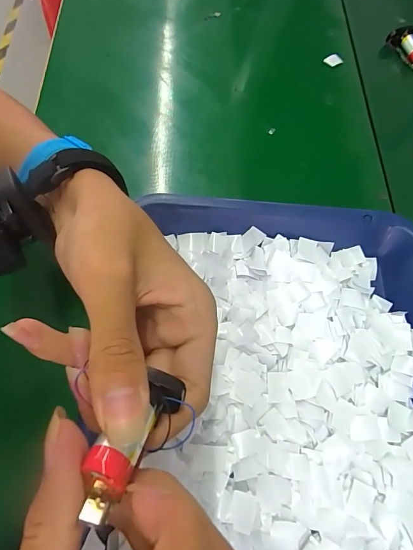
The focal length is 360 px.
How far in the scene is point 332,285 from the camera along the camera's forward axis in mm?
284

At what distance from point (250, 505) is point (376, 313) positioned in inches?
6.32

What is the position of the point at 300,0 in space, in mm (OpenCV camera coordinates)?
(121, -354, 431)

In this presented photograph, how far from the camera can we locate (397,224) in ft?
0.936

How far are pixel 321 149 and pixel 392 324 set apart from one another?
0.212 meters

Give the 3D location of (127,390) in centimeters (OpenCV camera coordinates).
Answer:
(-2.7, 3.9, 12.9)

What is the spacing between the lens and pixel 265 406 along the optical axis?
0.840 ft

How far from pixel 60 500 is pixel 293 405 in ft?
0.578

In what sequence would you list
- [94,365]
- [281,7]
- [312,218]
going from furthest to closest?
[281,7]
[312,218]
[94,365]

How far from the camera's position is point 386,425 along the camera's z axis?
0.260 metres

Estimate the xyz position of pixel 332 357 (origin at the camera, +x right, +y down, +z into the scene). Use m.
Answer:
(0.093, 0.059, 0.271)

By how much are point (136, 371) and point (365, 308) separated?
214mm

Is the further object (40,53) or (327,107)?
(40,53)

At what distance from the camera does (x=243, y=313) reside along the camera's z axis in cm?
26.8

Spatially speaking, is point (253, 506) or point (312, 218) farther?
point (312, 218)

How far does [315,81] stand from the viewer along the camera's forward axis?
387mm

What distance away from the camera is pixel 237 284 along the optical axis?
0.280m

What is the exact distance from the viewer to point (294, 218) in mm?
290

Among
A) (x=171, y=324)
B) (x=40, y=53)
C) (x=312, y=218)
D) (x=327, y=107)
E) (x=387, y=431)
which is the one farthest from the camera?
(x=40, y=53)

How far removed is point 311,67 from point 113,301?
0.387m

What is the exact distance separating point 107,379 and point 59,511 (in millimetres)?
39

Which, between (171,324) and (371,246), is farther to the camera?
(371,246)

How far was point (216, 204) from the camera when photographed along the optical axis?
0.280 meters
